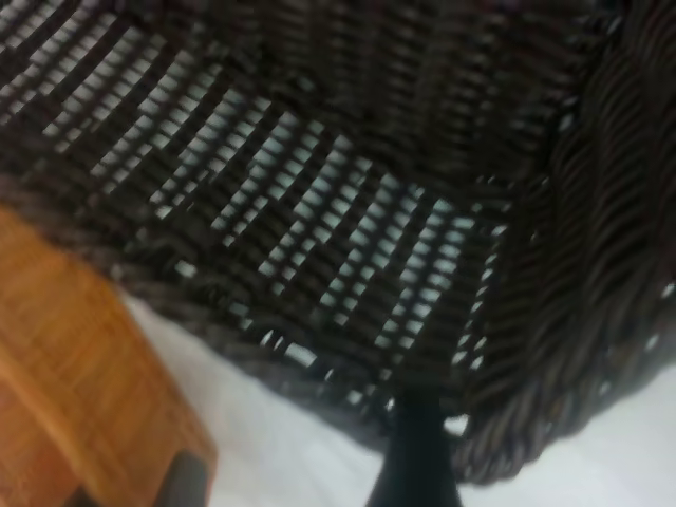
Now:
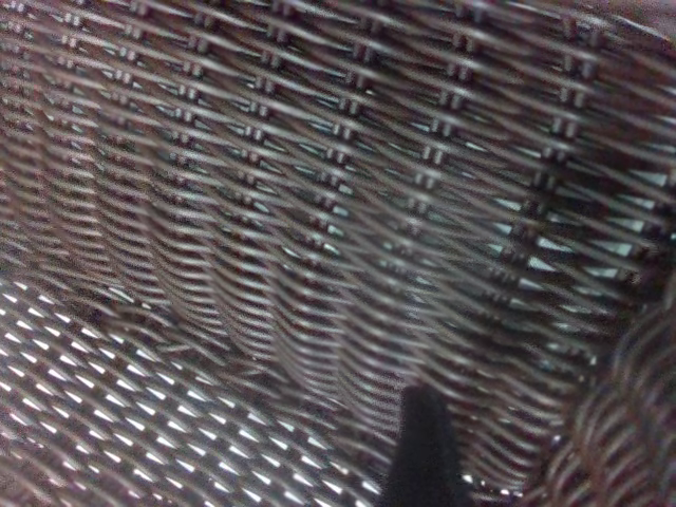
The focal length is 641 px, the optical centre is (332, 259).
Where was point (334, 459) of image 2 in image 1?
[356, 157]
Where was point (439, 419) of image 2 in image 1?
on the gripper
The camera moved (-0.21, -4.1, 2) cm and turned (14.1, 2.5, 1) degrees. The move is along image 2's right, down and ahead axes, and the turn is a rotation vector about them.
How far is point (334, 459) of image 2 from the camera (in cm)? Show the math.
Same point in image 1: (356, 157)
Lens distortion: small
Without the rotation = (356, 157) rotated by (-14.1, -2.5, -1) degrees = (327, 316)
Shift in y = 316 - 459 = -143 px
Pixels from centre = 316 - 259 = 57 px
Depth = (focal length * move down - pixels from centre * move ahead) / shift = (641 * (-4.1) - 57 * 2) / (-143) = (-2628.1 - 114) / (-143) = -2742.1 / (-143) = 19.2 cm
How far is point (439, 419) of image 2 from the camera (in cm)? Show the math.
Same point in image 1: it moves with the camera, so can't triangulate
Estimated depth ~ 10.8 cm
